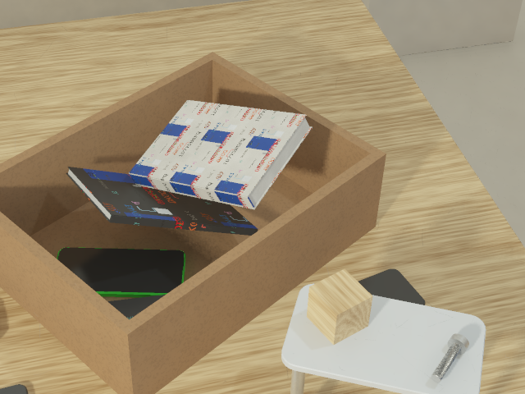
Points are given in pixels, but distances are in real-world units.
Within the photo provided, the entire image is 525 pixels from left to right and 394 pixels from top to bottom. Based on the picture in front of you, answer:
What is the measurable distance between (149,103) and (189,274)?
23.6 cm

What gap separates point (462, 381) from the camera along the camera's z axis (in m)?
0.916

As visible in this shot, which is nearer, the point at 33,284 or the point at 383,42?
the point at 33,284

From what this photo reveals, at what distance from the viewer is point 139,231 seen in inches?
48.16

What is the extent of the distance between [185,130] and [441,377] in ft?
1.498

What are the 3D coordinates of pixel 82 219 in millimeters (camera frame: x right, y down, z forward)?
(-228, 29, 1237)

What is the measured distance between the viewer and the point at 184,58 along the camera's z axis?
151.8 centimetres

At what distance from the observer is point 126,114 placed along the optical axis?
1.233 metres

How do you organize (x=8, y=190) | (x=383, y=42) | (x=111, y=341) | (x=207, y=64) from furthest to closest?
1. (x=383, y=42)
2. (x=207, y=64)
3. (x=8, y=190)
4. (x=111, y=341)

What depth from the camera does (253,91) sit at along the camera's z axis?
1273 mm

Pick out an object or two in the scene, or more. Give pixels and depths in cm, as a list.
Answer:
- phone (126, 270): 116.2 cm
- block (339, 306): 92.3 cm

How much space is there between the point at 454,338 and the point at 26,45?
89.8cm

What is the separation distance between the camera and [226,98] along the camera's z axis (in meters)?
1.323

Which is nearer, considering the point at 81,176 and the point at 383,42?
the point at 81,176

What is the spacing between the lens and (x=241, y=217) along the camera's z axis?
1.199 m

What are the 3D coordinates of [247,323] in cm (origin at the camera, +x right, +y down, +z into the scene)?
(-1.7, 14.5, 112.0)

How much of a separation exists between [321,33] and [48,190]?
1.924 ft

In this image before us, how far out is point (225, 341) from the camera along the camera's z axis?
110.0cm
